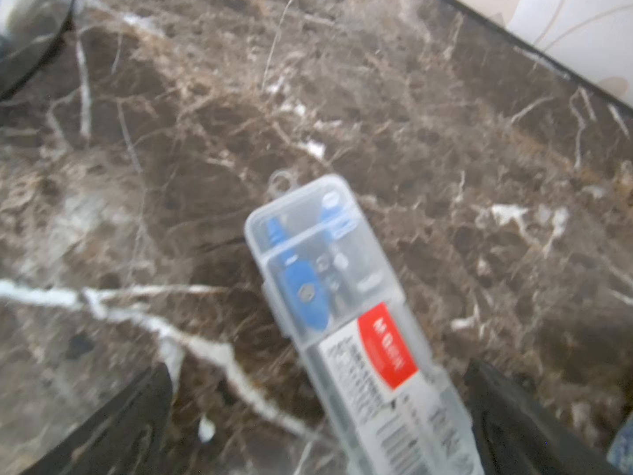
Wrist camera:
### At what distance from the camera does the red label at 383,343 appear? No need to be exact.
Roughly 0.10 meters from the viewpoint.

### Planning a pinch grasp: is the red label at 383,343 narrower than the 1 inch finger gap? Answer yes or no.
Yes

